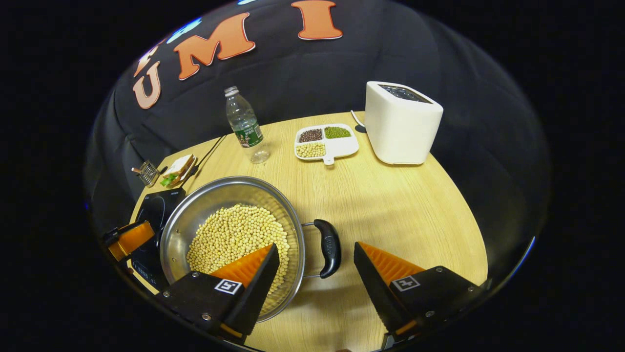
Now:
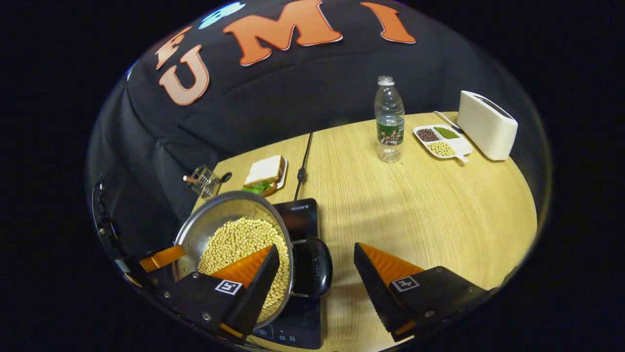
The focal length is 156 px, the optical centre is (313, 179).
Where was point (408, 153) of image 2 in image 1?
[277, 155]
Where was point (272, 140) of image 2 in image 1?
[201, 139]
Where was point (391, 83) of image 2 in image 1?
[235, 92]
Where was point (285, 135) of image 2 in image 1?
[210, 136]
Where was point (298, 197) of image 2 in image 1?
[187, 187]
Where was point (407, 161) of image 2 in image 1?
[270, 162]
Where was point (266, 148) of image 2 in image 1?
[194, 147]
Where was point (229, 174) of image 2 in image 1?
[166, 167]
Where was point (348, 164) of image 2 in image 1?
[226, 163]
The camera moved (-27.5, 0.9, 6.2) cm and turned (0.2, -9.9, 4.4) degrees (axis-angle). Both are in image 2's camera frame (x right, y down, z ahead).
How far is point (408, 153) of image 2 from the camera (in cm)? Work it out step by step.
Match in image 1: (277, 155)
Lens distortion: too large to triangulate
Depth ≈ 34.7 cm
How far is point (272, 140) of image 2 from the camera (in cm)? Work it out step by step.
Match in image 1: (201, 139)
Lens distortion: too large to triangulate
Depth ≈ 61.9 cm
